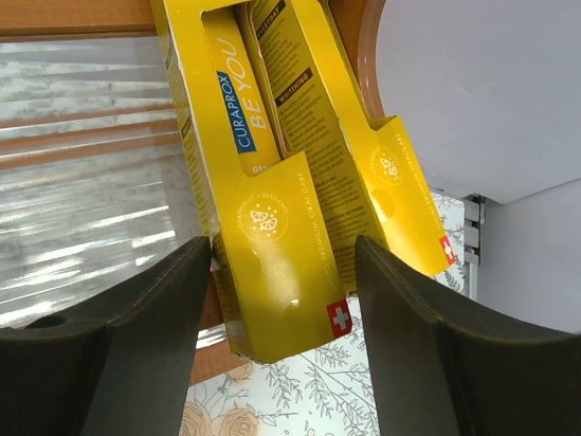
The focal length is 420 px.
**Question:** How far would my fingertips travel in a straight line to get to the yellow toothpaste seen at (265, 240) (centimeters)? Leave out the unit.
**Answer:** 2.2

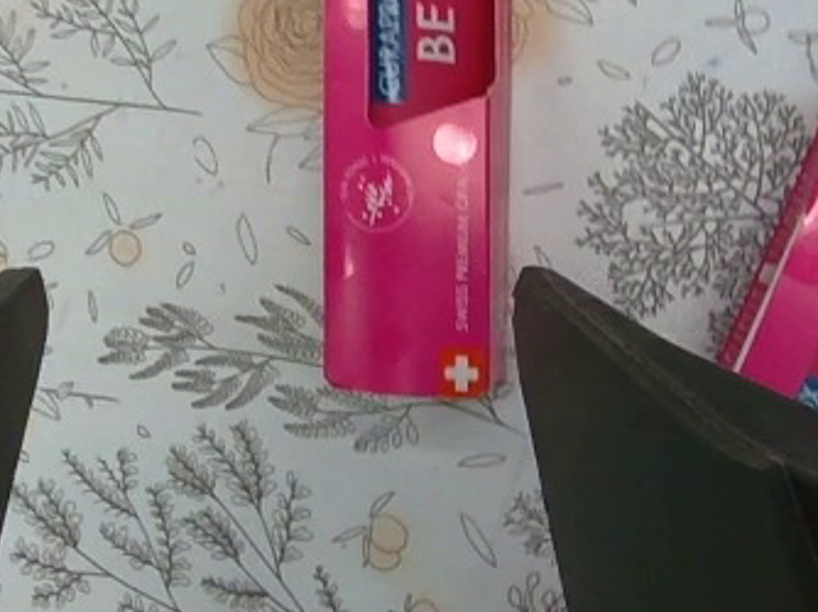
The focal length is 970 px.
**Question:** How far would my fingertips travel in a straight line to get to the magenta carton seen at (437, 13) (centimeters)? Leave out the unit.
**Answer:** 7.9

